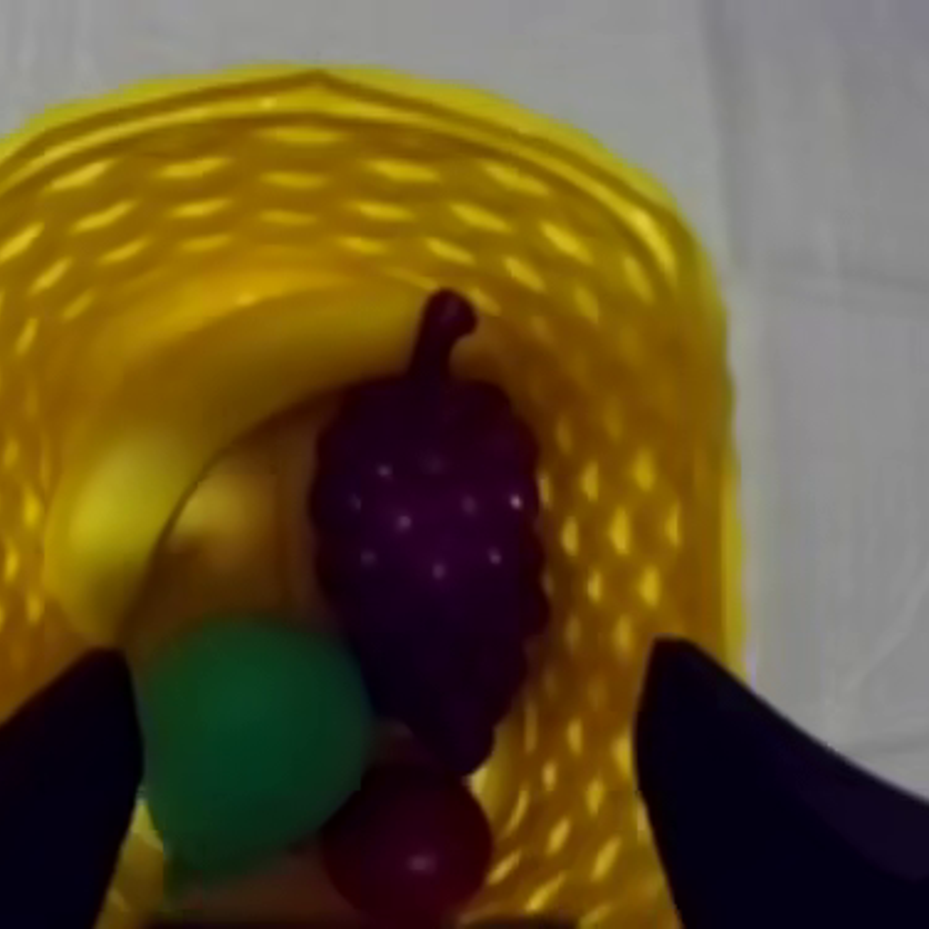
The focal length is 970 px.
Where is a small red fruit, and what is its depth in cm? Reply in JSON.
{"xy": [406, 848], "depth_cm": 21.6}
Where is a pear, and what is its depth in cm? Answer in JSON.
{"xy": [248, 744], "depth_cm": 21.0}
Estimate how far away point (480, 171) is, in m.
0.200
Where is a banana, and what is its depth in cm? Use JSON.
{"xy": [127, 495], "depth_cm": 23.7}
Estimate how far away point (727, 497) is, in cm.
19.3
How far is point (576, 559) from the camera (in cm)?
23.8
